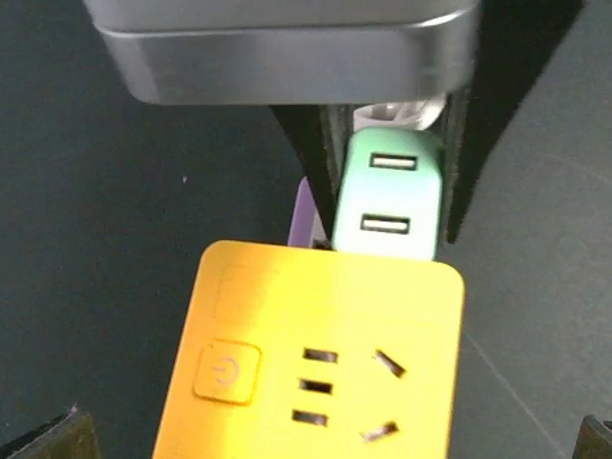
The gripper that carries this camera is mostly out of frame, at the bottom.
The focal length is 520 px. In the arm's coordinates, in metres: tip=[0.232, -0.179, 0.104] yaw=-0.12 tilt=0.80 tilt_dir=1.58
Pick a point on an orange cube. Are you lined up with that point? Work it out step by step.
Orange cube: at (321, 401)
Where the gripper would land, going straight down: (340, 450)
Error right in the image ≈ -0.003 m
Error up in the image ≈ 0.009 m
Image right, in the arm's axes = (cos(yaw), sin(yaw)) = (cos(-0.12), sin(-0.12)) = (0.993, -0.120)
Image up, in the arm's axes = (-sin(yaw), cos(yaw)) = (0.120, 0.993)
Move = error right × image right + error up × image up = -0.003 × (0.993, -0.120) + 0.009 × (0.120, 0.993) = (-0.002, 0.009) m
Goal = tip + move = (0.232, -0.179) + (-0.002, 0.009) = (0.230, -0.170) m
Length of the move = √((-0.002)² + 0.009²) = 0.009 m
Lined up (within 0.02 m)? 0.009 < 0.02, so yes
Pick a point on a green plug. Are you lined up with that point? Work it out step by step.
Green plug: at (391, 194)
Where the gripper would land, going straight down: (340, 450)
Error right in the image ≈ 0.012 m
Error up in the image ≈ 0.063 m
Image right, in the arm's axes = (cos(yaw), sin(yaw)) = (cos(-0.12), sin(-0.12)) = (0.993, -0.120)
Image up, in the arm's axes = (-sin(yaw), cos(yaw)) = (0.120, 0.993)
Move = error right × image right + error up × image up = 0.012 × (0.993, -0.120) + 0.063 × (0.120, 0.993) = (0.019, 0.061) m
Goal = tip + move = (0.232, -0.179) + (0.019, 0.061) = (0.251, -0.118) m
Length of the move = √(0.019² + 0.061²) = 0.064 m
Lined up (within 0.02 m)? 0.064 ≥ 0.02, so no
